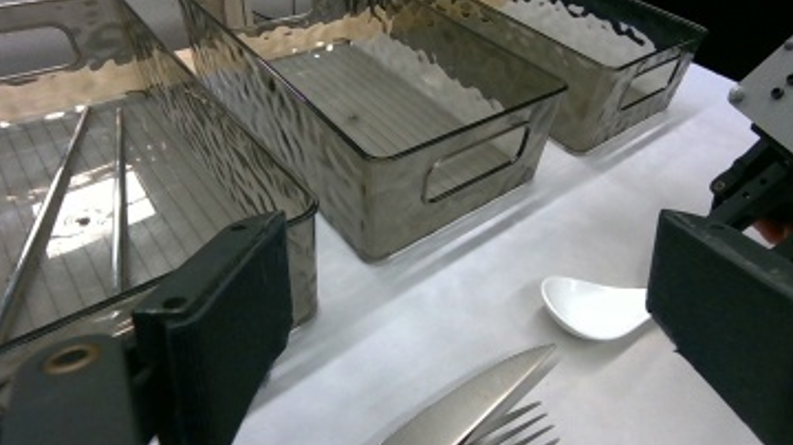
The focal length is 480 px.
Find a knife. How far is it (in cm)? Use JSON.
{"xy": [481, 399], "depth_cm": 22.0}
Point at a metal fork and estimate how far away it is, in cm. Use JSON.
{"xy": [503, 437], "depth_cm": 21.1}
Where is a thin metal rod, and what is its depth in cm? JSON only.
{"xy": [40, 234], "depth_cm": 25.9}
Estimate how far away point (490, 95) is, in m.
0.356
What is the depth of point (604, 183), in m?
0.358
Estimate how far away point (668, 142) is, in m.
0.413
